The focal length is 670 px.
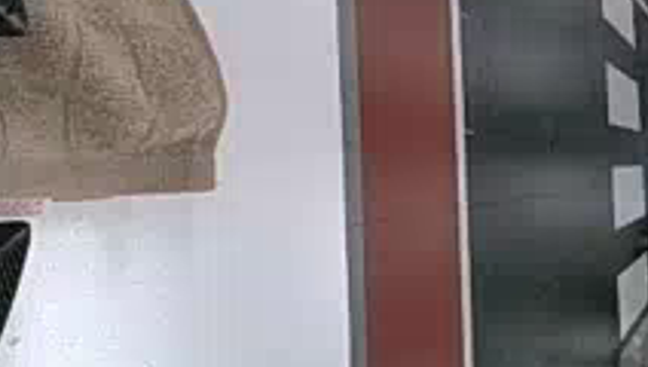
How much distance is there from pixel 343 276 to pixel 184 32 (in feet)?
0.65

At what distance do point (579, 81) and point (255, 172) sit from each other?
16.779 ft

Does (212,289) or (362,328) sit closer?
(212,289)

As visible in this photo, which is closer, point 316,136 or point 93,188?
point 93,188

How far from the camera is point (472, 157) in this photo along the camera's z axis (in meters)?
3.03

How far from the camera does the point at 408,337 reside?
2.40 meters

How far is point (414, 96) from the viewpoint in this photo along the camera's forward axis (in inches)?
98.04

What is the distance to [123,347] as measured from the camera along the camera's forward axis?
26.1 cm

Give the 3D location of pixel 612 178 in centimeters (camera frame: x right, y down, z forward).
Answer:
(246.8, -5.6, 596.2)

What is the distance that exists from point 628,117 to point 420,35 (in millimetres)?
5036

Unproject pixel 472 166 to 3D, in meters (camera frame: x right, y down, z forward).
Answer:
(0.649, -0.082, 3.023)

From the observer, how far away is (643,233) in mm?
7300

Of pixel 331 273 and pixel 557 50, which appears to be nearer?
pixel 331 273

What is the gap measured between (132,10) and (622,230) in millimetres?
6610

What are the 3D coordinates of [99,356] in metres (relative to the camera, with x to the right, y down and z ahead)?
(-0.086, 0.065, 0.251)

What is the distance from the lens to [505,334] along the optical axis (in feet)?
11.02

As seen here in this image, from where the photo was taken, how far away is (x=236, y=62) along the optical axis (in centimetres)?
32.0

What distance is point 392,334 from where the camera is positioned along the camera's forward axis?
2.29 m

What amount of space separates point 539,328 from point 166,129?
390.4 centimetres

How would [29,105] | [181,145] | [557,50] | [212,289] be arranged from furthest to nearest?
1. [557,50]
2. [212,289]
3. [181,145]
4. [29,105]

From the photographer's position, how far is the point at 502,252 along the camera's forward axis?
10.982 ft

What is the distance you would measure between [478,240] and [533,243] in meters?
0.87

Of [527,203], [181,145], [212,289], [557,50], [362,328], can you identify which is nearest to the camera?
[181,145]
